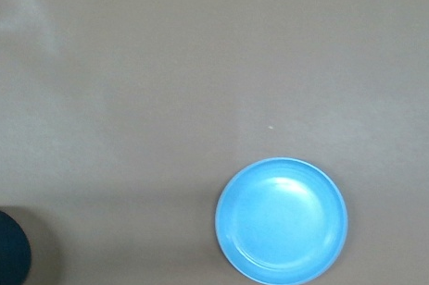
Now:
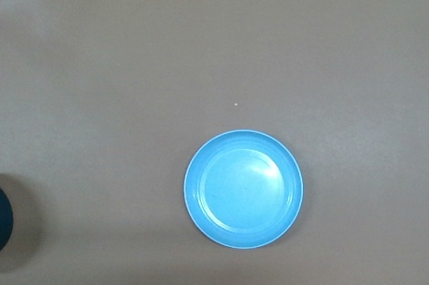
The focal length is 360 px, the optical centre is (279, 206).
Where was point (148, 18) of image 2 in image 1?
[171, 31]
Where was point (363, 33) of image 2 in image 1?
[414, 44]
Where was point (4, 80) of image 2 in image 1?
[13, 103]
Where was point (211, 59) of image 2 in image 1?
[243, 76]
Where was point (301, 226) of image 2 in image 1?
[343, 258]
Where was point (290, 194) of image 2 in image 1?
[332, 227]
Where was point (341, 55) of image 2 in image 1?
[389, 70]
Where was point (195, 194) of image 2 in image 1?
[229, 230]
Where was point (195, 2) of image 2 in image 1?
[223, 11]
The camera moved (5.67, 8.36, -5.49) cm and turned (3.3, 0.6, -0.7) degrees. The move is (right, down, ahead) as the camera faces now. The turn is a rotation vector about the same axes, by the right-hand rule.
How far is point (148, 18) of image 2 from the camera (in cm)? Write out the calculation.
Match in image 1: (171, 31)
Lens distortion: small
With the camera's turn undone = (171, 31) rotated by (-3.3, -0.6, 0.7) degrees = (172, 54)
Shift in y = 54 − 18 = 36 px
Pixels from centre = 54 − 206 = -152 px
Depth = (focal length × move down − pixels from centre × move ahead) / shift = (360 × 8.36 − (-152) × (-5.49)) / 36 = (3009.6 − 834.48) / 36 = 2175.12 / 36 = 60.4 cm
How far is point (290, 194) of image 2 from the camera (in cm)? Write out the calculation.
Match in image 1: (332, 227)
Lens distortion: small
With the camera's turn undone = (332, 227) rotated by (-3.3, -0.6, 0.7) degrees = (328, 248)
Shift in y = 248 − 194 = 54 px
Pixels from centre = 248 − 206 = 42 px
Depth = (focal length × move down − pixels from centre × move ahead) / shift = (360 × 8.36 − 42 × (-5.49)) / 54 = (3009.6 − (-230.58)) / 54 = 3240.18 / 54 = 60.0 cm
